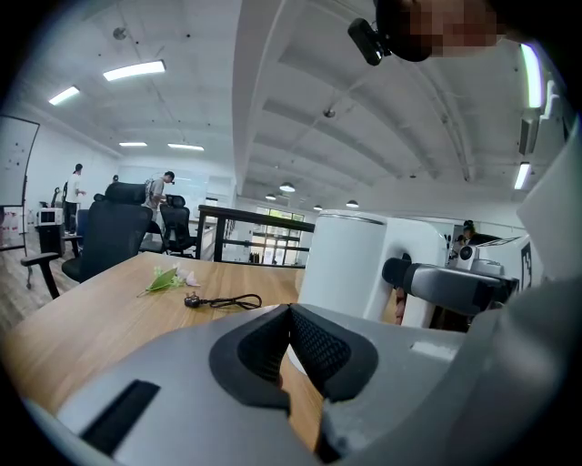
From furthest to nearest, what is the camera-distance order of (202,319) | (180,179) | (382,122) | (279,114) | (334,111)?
(180,179) → (279,114) → (382,122) → (334,111) → (202,319)

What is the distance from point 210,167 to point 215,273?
18.144 feet

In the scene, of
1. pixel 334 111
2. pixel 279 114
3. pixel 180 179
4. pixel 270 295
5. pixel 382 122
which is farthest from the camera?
pixel 180 179

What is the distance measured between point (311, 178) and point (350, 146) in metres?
2.702

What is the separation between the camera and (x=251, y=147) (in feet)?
14.344

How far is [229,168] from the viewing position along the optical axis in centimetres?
472.8

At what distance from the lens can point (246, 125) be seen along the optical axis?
1.438 metres

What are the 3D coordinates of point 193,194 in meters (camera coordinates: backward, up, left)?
(-4.481, 1.486, 3.670)

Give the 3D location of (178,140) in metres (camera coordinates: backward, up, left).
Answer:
(-3.560, 3.353, 4.009)

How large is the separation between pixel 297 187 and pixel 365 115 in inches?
173.99

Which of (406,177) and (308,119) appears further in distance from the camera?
(406,177)

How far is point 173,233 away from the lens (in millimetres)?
1659

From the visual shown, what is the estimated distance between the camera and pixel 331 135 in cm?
320.4

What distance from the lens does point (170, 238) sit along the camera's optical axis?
1.652 metres

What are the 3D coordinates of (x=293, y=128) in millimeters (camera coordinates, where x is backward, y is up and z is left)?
(-3328, 2965, -99)

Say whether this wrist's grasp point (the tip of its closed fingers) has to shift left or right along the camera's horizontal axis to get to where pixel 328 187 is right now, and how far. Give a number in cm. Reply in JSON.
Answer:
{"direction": "right", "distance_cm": 197.9}

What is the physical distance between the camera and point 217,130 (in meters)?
3.497

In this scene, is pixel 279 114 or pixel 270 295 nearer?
pixel 270 295

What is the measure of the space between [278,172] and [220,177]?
2.554 m

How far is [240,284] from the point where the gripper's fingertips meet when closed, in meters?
0.406

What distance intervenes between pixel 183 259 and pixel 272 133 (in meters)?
4.461

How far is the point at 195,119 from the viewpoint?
9.398 feet

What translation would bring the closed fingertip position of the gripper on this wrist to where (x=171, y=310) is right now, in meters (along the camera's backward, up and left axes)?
(-0.116, -0.121, 0.274)

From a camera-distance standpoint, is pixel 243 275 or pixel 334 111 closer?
pixel 243 275

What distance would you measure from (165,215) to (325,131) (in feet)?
13.200

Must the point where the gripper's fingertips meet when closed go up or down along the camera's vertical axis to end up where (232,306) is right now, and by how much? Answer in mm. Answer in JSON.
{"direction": "down", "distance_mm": 137}

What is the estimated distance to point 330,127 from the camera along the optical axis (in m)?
3.091
